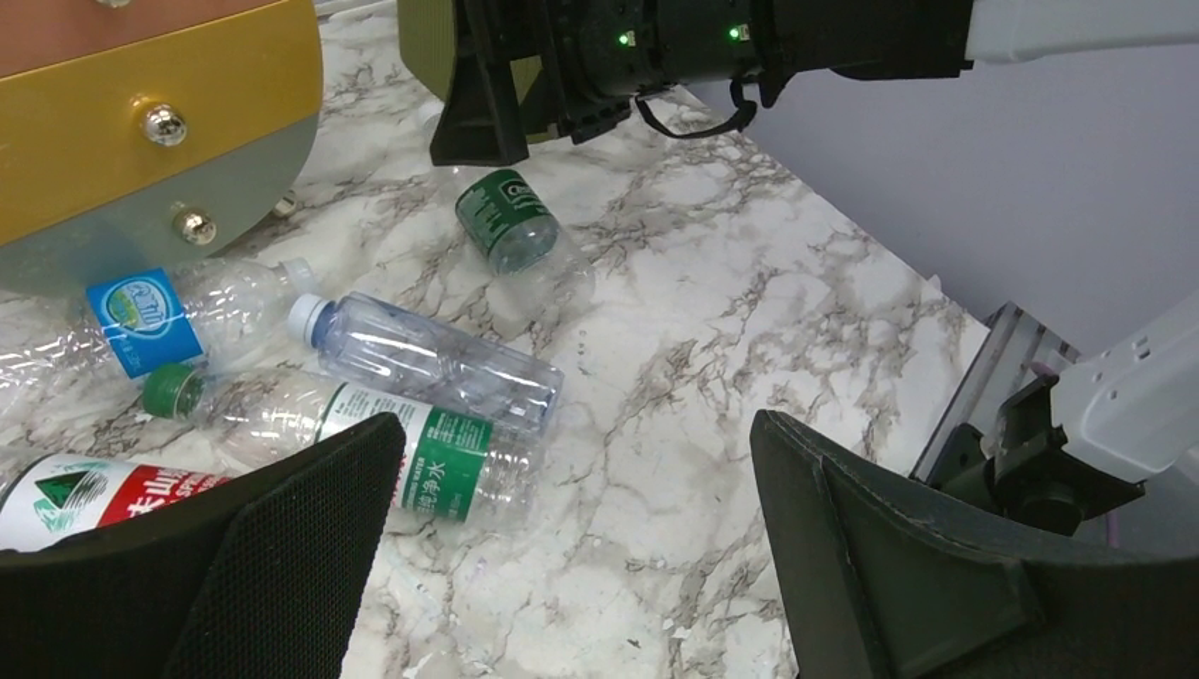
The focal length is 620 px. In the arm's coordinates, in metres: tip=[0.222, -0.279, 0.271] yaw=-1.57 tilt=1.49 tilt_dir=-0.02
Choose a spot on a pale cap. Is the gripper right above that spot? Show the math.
Pale cap: at (304, 318)
Spot straight below the gripper: (468, 629)
Offset right in the picture ≈ -0.128 m
Offset up in the picture ≈ 0.170 m
Picture right, in the arm's axes = (cos(yaw), sin(yaw)) = (cos(-1.57), sin(-1.57)) = (0.001, -1.000)
Picture up, in the arm's axes = (-sin(yaw), cos(yaw)) = (1.000, 0.001)
Move = offset right · picture right + offset up · picture up = -0.128 · (0.001, -1.000) + 0.170 · (1.000, 0.001) = (0.170, 0.128) m
Goal = tip + move = (0.222, -0.279) + (0.170, 0.128) = (0.392, -0.151) m
Length of the move = √(0.170² + 0.128²) = 0.213 m
Lined up (within 0.02 m)? 0.213 ≥ 0.02, so no
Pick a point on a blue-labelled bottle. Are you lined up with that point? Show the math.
Blue-labelled bottle: at (142, 318)
Spot straight below the gripper: (468, 629)
Offset right in the picture ≈ -0.205 m
Offset up in the picture ≈ 0.141 m
Picture right, in the arm's axes = (cos(yaw), sin(yaw)) = (cos(-1.57), sin(-1.57)) = (0.001, -1.000)
Picture up, in the arm's axes = (-sin(yaw), cos(yaw)) = (1.000, 0.001)
Move = offset right · picture right + offset up · picture up = -0.205 · (0.001, -1.000) + 0.141 · (1.000, 0.001) = (0.141, 0.205) m
Goal = tip + move = (0.222, -0.279) + (0.141, 0.205) = (0.363, -0.074) m
Length of the move = √(0.141² + 0.205²) = 0.249 m
Lined up (within 0.02 m)? 0.249 ≥ 0.02, so no
